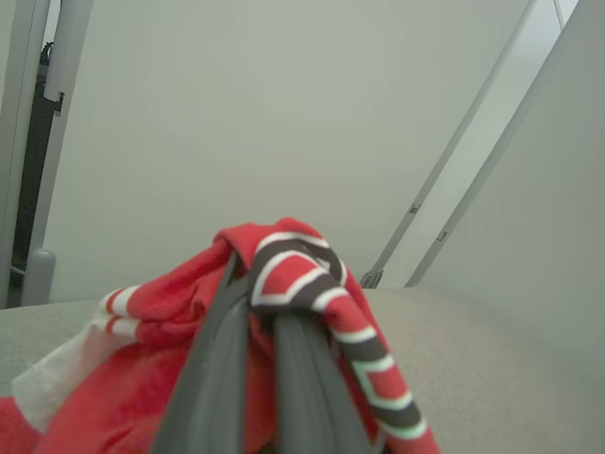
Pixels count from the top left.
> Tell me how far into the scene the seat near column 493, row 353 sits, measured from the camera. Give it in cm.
56.3 centimeters
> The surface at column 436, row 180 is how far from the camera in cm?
110.1 centimeters
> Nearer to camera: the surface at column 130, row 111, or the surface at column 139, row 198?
the surface at column 130, row 111
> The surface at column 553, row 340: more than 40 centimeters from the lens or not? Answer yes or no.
yes
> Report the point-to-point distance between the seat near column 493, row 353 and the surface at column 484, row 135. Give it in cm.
68.8 centimeters
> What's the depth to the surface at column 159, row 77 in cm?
43.4 centimeters
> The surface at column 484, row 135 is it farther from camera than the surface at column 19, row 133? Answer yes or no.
yes
